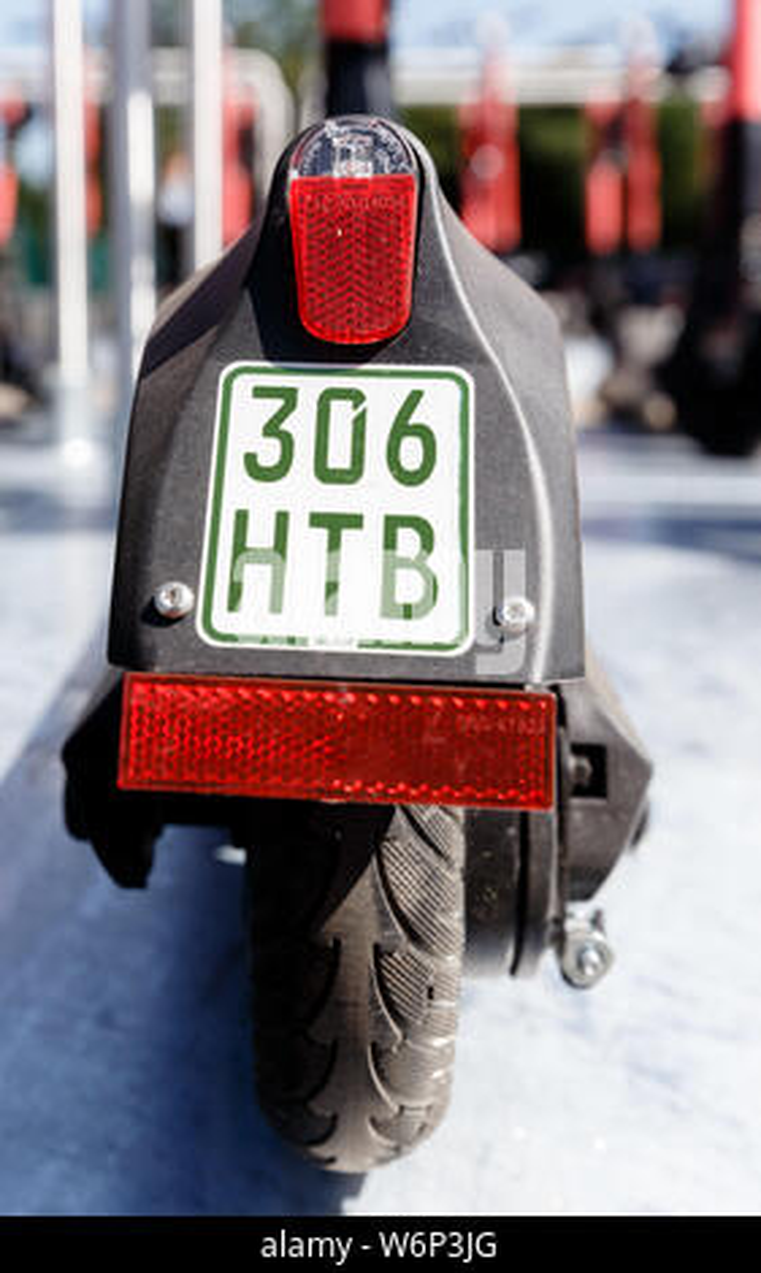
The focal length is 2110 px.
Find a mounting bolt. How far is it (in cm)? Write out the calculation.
Pixel: (586, 952)
Opposite edges: (583, 989), (586, 919)
Span in the image = √((586 − 583)² + (989 − 919)²) = 70 px
Real span ≈ 1.7 cm
Depth = focal length × real span ÷ span in the image = 2110 × 1.7 ÷ 70 = 51.2 cm
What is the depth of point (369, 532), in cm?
43.9
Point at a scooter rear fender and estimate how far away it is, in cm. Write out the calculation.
Pixel: (434, 337)
Opposite edges: (131, 434), (570, 467)
Span in the image = √((570 − 131)² + (467 − 434)²) = 440 px
Real span ≈ 9.4 cm
Depth = focal length × real span ÷ span in the image = 2110 × 9.4 ÷ 440 = 45.1 cm
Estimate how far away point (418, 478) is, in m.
0.443
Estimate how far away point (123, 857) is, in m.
0.512
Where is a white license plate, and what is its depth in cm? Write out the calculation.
Pixel: (339, 510)
Opposite edges: (320, 648), (361, 369)
Span in the image = √((361 − 320)² + (648 − 369)²) = 282 px
Real span ≈ 5.9 cm
Depth = focal length × real span ÷ span in the image = 2110 × 5.9 ÷ 282 = 44.1 cm
